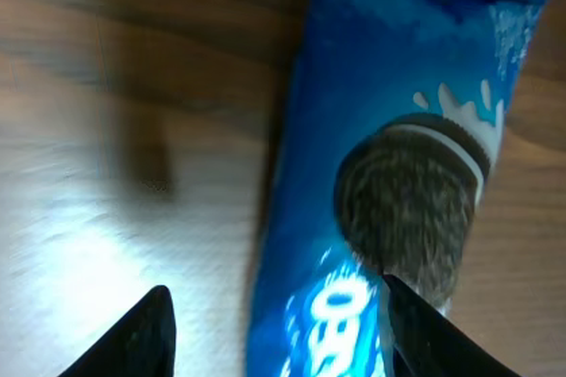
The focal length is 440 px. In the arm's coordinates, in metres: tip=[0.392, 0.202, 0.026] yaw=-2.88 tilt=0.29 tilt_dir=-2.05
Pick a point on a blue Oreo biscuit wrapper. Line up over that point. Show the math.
Blue Oreo biscuit wrapper: pixel (420, 27)
Going straight down, the gripper lands at: (242, 255)
Error right in the image ~ 0.041 m
Error up in the image ~ 0.063 m
Image right, in the arm's axes = (cos(yaw), sin(yaw)) = (cos(-2.88), sin(-2.88)) = (-0.966, -0.259)
Image up, in the arm's axes = (-sin(yaw), cos(yaw)) = (0.259, -0.966)
Move = error right * image right + error up * image up = 0.041 * (-0.966, -0.259) + 0.063 * (0.259, -0.966) = (-0.023, -0.071) m
New position = tip + move = (0.392, 0.202) + (-0.023, -0.071) = (0.369, 0.131) m
Length of the move = sqrt((-0.023)**2 + (-0.071)**2) = 0.075 m
Lined up before moving (within 0.02 m)? 0.075 >= 0.02, so no
